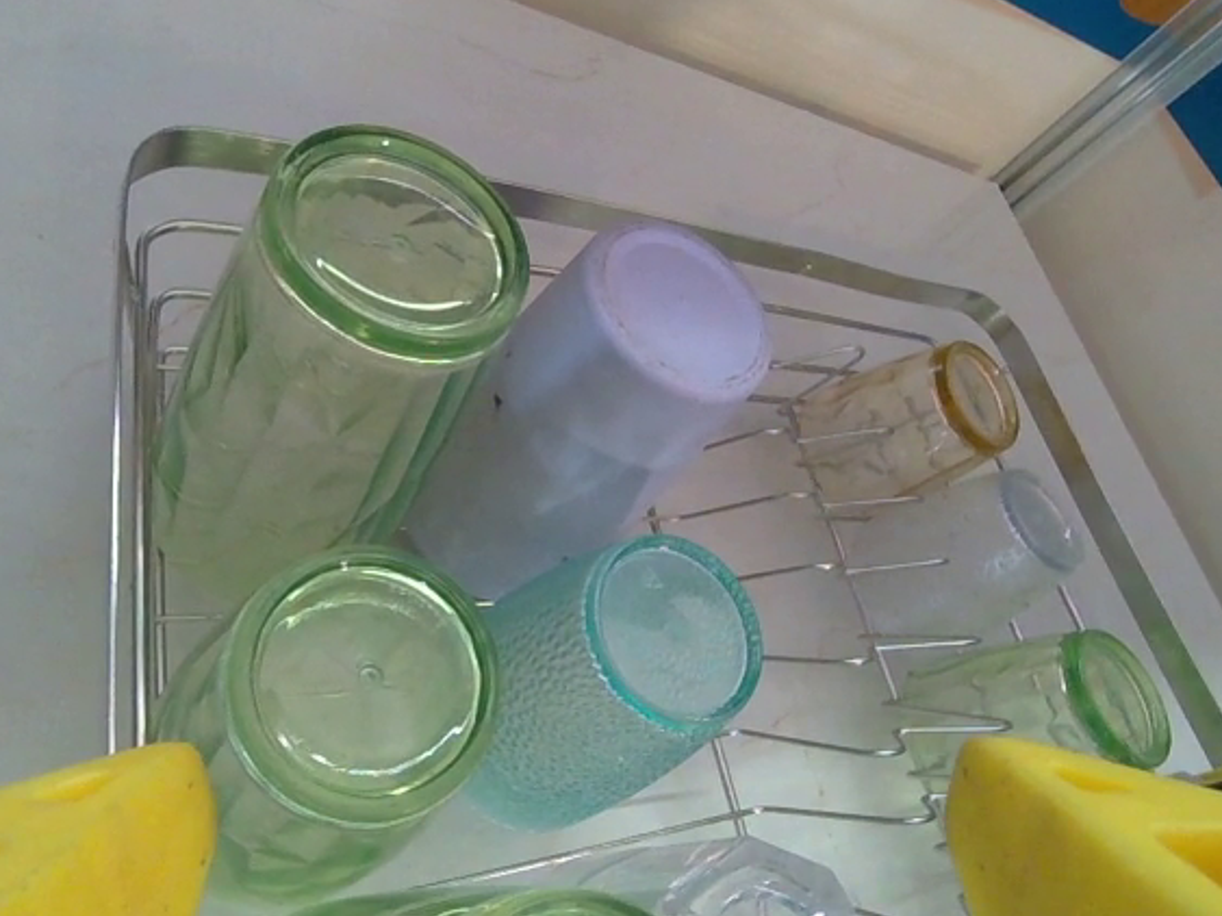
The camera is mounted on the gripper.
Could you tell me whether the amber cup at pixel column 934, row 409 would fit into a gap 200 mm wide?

yes

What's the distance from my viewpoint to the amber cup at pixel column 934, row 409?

about 37.8 cm

